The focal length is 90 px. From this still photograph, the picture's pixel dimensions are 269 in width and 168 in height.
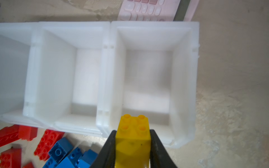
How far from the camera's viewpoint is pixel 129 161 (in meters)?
0.083

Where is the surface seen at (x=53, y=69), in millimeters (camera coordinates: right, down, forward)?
(-144, -22, 170)

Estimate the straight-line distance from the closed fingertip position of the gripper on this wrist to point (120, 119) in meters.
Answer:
0.019

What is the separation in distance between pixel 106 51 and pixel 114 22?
0.130ft

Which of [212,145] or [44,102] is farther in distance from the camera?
[212,145]

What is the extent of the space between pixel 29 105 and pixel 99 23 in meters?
0.160

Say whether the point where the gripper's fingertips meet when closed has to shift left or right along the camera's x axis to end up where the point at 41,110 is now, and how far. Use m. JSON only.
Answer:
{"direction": "left", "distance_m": 0.149}

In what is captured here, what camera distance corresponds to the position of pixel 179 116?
0.470ft

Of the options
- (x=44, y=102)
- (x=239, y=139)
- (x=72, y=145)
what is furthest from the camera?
(x=72, y=145)

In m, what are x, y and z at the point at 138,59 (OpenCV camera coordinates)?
(0.012, -0.047, 0.205)

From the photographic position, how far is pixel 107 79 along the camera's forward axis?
134 millimetres

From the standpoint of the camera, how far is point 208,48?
7.63 inches

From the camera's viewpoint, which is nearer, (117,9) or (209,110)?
(209,110)

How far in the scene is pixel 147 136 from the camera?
3.22 inches

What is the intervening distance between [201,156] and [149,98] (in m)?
0.145

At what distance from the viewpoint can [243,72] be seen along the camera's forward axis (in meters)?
0.184

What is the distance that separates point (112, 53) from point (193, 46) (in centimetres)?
10.9

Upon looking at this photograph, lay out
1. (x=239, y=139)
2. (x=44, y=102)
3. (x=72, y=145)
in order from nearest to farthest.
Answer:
1. (x=44, y=102)
2. (x=239, y=139)
3. (x=72, y=145)

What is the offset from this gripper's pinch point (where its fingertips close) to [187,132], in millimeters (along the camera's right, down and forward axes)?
(70, 9, 25)

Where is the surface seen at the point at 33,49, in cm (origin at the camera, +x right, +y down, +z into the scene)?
(-16.0, -5.0, 15.1)

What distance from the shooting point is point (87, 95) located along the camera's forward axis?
0.710ft

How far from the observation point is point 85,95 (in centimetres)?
21.7

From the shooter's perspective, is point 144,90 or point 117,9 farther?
point 117,9

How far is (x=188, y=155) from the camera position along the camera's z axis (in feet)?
0.621

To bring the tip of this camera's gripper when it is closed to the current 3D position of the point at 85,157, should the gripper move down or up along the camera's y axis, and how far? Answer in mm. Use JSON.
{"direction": "down", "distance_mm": 93}

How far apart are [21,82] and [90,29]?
231 mm

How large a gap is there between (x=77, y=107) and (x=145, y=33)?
0.205 meters
